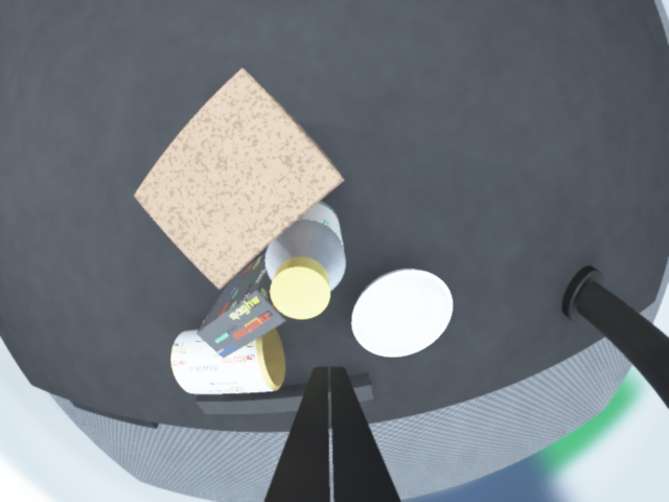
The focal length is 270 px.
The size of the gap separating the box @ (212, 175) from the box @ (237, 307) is 0.035 metres.
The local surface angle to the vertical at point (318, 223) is 1°.
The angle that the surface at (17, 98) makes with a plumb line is 90°.
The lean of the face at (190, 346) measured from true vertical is 23°.
